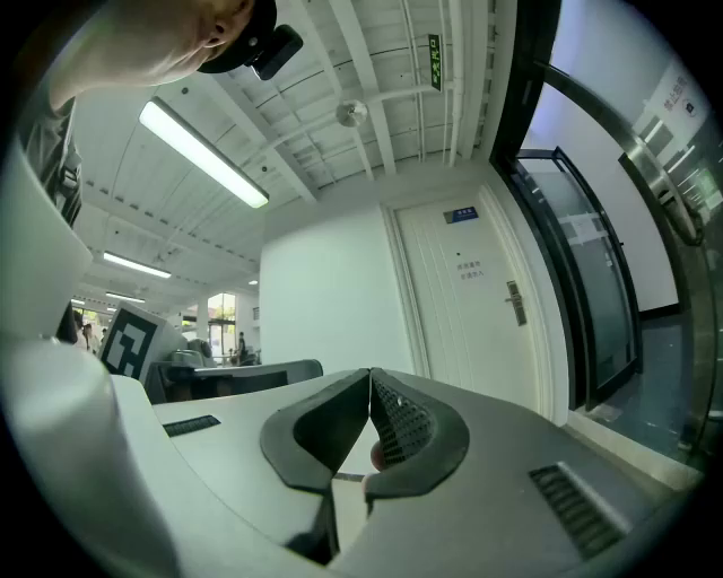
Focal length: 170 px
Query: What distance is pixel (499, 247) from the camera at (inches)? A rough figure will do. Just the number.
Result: 44
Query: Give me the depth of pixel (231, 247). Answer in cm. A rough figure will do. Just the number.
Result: 249
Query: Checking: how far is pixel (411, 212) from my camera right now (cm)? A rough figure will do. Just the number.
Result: 141
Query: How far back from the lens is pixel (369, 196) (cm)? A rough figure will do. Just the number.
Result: 154
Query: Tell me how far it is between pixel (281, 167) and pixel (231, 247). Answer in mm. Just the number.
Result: 2015
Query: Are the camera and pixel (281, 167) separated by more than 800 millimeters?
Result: Yes
